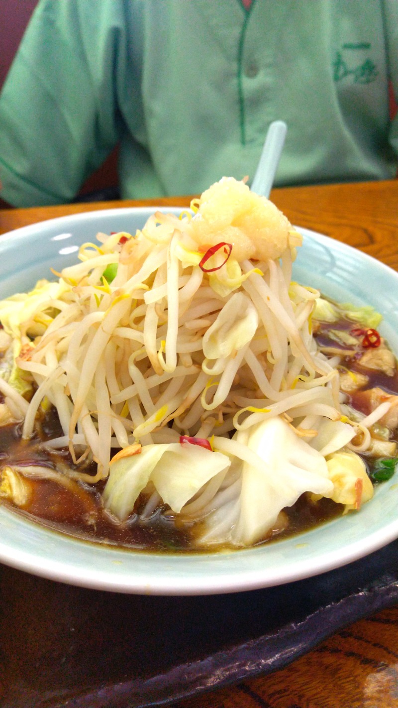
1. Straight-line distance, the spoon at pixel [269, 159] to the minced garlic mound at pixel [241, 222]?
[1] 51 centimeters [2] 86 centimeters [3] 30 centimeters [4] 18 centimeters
[4] 18 centimeters
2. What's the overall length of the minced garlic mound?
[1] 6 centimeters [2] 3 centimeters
[1] 6 centimeters
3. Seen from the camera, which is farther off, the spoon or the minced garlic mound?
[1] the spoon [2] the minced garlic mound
[1] the spoon
